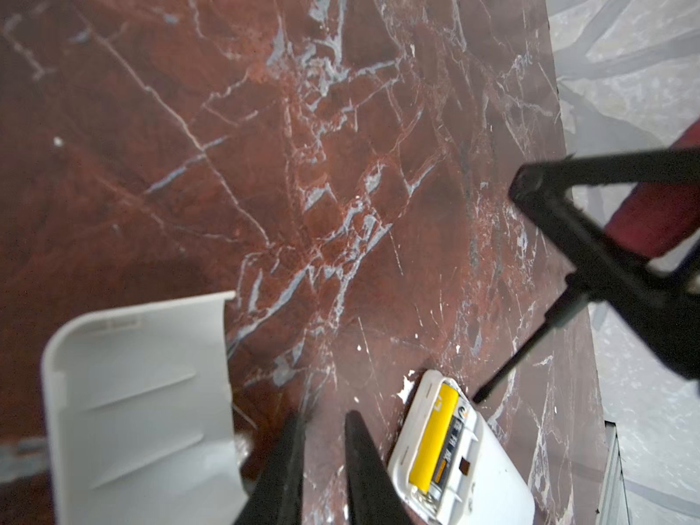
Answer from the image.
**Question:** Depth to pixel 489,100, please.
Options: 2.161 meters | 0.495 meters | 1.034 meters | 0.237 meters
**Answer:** 0.237 meters

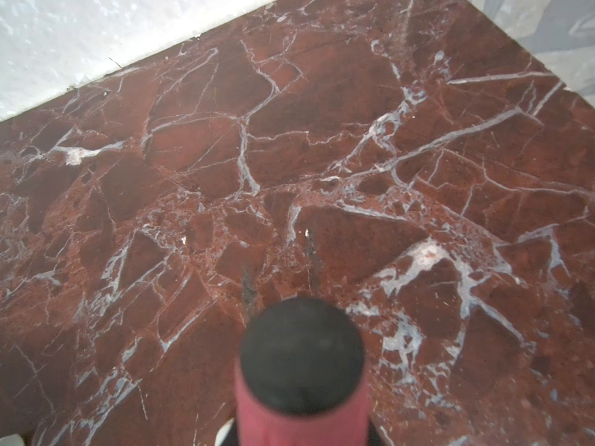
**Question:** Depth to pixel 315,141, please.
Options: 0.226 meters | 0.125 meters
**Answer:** 0.226 meters

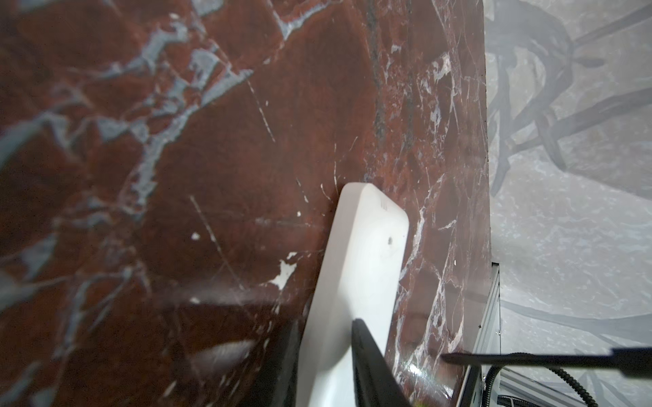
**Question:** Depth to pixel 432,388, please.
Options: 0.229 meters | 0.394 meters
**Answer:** 0.229 meters

